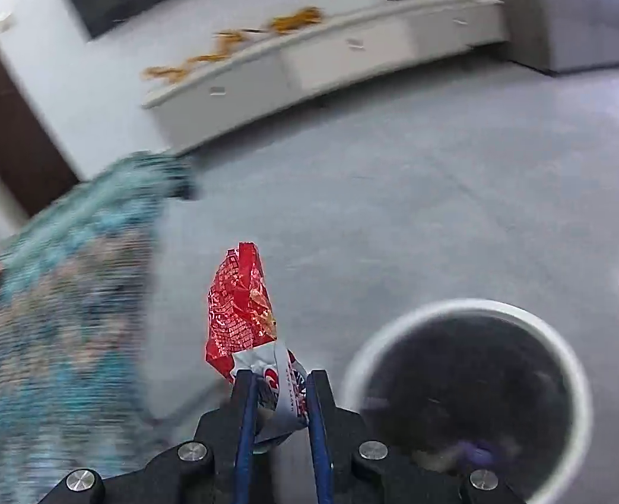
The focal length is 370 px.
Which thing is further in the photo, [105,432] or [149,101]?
[149,101]

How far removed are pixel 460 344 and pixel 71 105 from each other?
1.998m

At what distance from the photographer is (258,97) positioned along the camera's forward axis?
1507 millimetres

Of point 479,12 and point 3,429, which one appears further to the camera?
point 479,12

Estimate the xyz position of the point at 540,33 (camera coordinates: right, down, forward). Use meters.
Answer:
(1.122, -1.075, 1.257)

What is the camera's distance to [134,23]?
135.3cm

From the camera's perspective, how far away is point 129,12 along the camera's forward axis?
1.272 metres

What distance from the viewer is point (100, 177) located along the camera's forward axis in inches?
18.32

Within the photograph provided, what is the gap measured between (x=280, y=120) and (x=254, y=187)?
62.4cm

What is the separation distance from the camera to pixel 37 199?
2.254 metres

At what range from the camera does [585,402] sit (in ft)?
0.822

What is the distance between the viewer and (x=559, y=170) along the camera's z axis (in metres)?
0.886

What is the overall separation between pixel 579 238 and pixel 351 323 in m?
0.596

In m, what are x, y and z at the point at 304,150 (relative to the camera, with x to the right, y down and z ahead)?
(-0.017, -0.403, 1.407)

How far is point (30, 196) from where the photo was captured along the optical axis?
2217 millimetres

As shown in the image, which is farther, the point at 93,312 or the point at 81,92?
the point at 81,92

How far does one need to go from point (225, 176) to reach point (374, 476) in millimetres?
1489

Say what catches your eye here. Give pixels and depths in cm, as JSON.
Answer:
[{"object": "round white-rimmed bin", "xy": [464, 405], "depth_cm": 44.1}, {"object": "red-and-white wrapper", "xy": [242, 315], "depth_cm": 14.5}]
